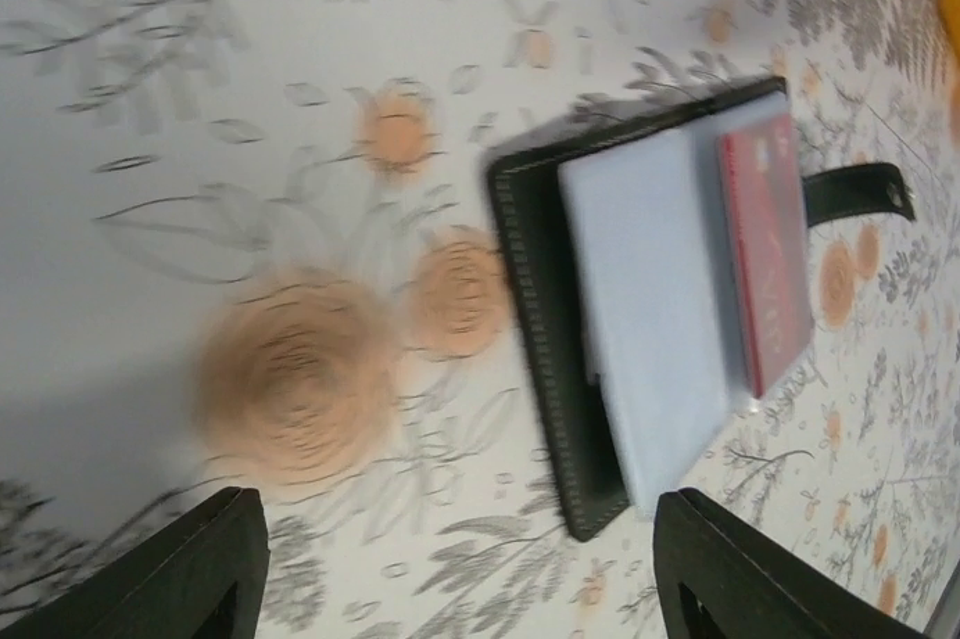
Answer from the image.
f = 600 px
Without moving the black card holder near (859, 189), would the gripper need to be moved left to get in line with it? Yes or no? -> no
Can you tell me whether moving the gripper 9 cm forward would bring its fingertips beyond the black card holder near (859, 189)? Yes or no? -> no
